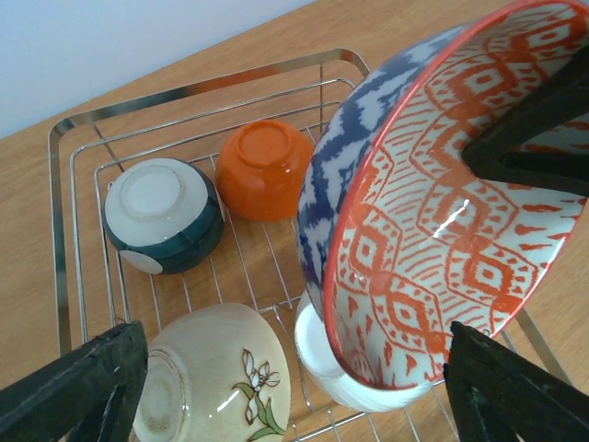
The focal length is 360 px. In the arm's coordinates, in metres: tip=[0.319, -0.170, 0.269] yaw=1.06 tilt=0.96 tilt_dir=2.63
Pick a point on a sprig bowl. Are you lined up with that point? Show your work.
Sprig bowl: at (216, 373)
Spot straight below the gripper: (292, 388)
Error right in the image ≈ -0.045 m
Error up in the image ≈ 0.005 m
Image right, in the arm's axes = (cos(yaw), sin(yaw)) = (cos(1.06), sin(1.06)) = (0.489, 0.872)
Image up, in the arm's axes = (-sin(yaw), cos(yaw)) = (-0.872, 0.489)
Move = error right × image right + error up × image up = -0.045 × (0.489, 0.872) + 0.005 × (-0.872, 0.489) = (-0.026, -0.037) m
New position = tip + move = (0.319, -0.170) + (-0.026, -0.037) = (0.293, -0.207) m
Distance to move = √((-0.026)² + (-0.037)²) = 0.045 m
Lined up (within 0.02 m)? 0.045 ≥ 0.02, so no
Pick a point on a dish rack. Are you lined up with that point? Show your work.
Dish rack: at (60, 231)
Spot straight below the gripper: (292, 388)
Error right in the image ≈ -0.191 m
Error up in the image ≈ 0.111 m
Image right, in the arm's axes = (cos(yaw), sin(yaw)) = (cos(1.06), sin(1.06)) = (0.489, 0.872)
Image up, in the arm's axes = (-sin(yaw), cos(yaw)) = (-0.872, 0.489)
Move = error right × image right + error up × image up = -0.191 × (0.489, 0.872) + 0.111 × (-0.872, 0.489) = (-0.190, -0.112) m
New position = tip + move = (0.319, -0.170) + (-0.190, -0.112) = (0.129, -0.282) m
Distance to move = √((-0.190)² + (-0.112)²) = 0.221 m
Lined up (within 0.02 m)? 0.221 ≥ 0.02, so no
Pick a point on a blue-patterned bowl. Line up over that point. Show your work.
Blue-patterned bowl: at (433, 212)
Spot straight below the gripper: (292, 388)
Error right in the image ≈ 0.058 m
Error up in the image ≈ 0.060 m
Image right, in the arm's axes = (cos(yaw), sin(yaw)) = (cos(1.06), sin(1.06)) = (0.489, 0.872)
Image up, in the arm's axes = (-sin(yaw), cos(yaw)) = (-0.872, 0.489)
Move = error right × image right + error up × image up = 0.058 × (0.489, 0.872) + 0.060 × (-0.872, 0.489) = (-0.024, 0.080) m
New position = tip + move = (0.319, -0.170) + (-0.024, 0.080) = (0.295, -0.090) m
Distance to move = √((-0.024)² + 0.080²) = 0.084 m
Lined up to begin with (within 0.02 m)? 0.084 ≥ 0.02, so no
